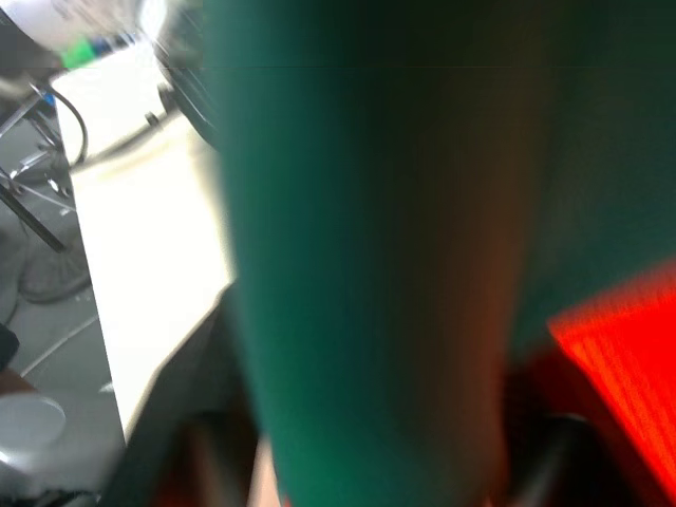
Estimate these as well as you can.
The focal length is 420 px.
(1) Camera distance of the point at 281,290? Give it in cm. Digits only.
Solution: 5.6
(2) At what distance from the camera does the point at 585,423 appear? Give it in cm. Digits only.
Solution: 6.1
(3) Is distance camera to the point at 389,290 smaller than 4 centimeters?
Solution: no
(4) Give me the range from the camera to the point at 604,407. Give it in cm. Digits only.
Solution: 6.1
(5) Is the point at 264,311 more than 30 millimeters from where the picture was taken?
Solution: yes
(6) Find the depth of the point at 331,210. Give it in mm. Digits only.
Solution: 59
